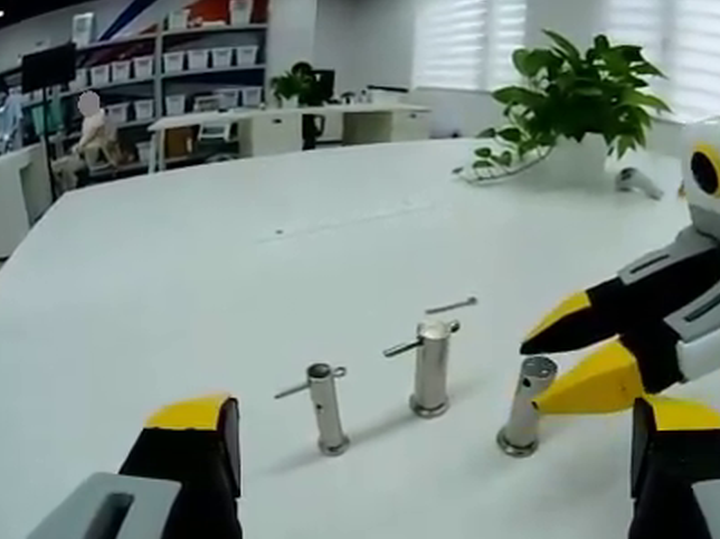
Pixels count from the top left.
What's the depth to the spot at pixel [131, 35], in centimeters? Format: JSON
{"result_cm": 376.9}
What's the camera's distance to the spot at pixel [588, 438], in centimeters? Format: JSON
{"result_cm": 19.4}
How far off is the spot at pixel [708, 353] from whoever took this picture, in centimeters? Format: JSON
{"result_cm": 10.4}
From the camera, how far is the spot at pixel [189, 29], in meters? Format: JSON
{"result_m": 4.026}
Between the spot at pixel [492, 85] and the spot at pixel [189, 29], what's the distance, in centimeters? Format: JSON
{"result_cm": 402.1}
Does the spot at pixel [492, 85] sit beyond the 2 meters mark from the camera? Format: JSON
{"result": true}
